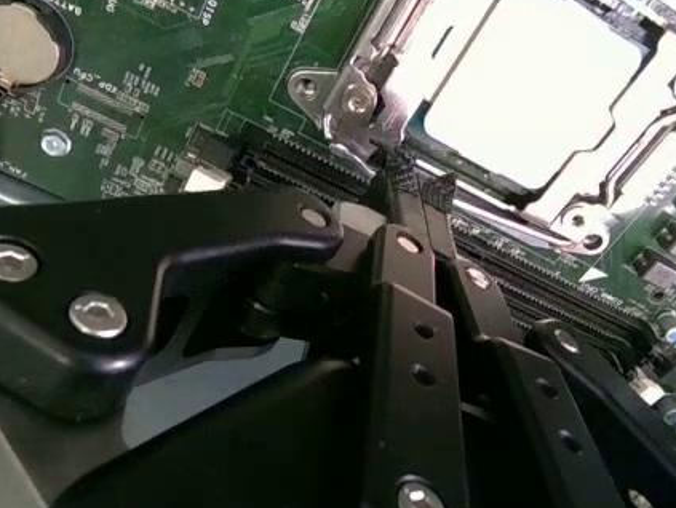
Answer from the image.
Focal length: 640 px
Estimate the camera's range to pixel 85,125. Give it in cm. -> 16.8 centimeters
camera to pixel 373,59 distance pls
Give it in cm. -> 15.1 centimeters
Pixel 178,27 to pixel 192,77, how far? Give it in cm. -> 1.2 centimeters
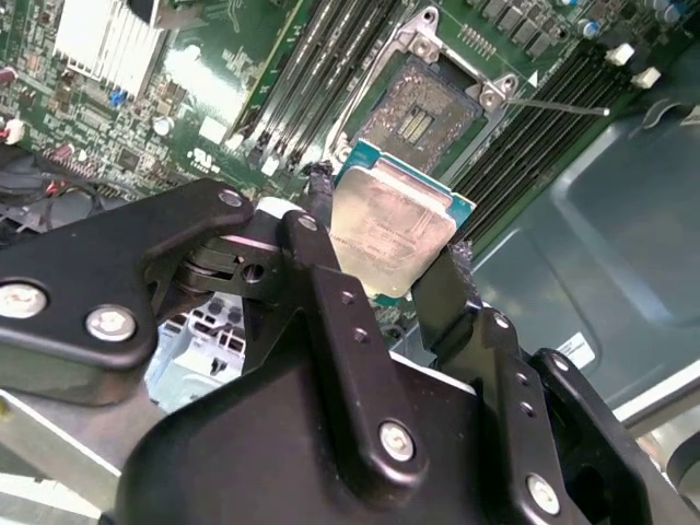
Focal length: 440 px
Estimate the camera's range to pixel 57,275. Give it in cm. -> 6.3 centimeters
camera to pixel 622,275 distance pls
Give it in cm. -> 19.2 centimeters
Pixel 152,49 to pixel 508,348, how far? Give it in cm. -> 22.2 centimeters
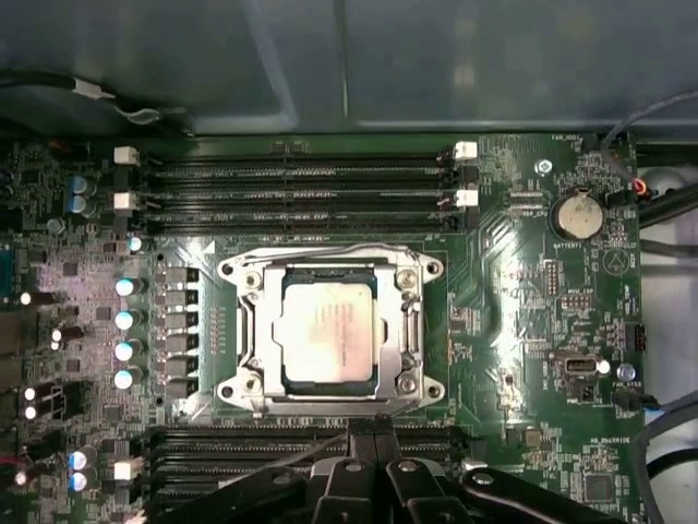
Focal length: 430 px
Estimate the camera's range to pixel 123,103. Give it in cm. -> 17.4 centimeters
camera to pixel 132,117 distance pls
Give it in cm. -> 18.2 centimeters
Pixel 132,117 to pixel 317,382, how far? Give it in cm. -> 13.9 centimeters
